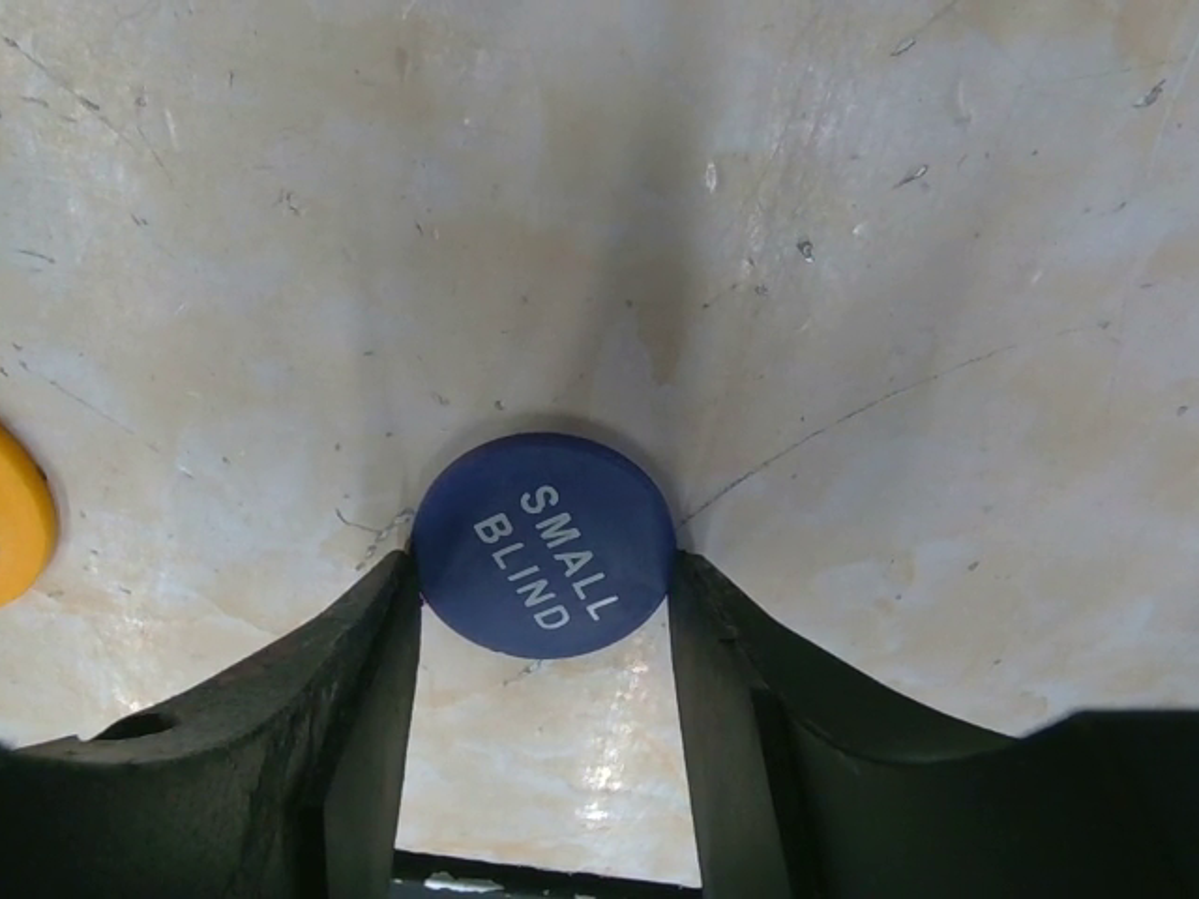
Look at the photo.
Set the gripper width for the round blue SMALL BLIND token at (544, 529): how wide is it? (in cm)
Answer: Approx. 4.6 cm.
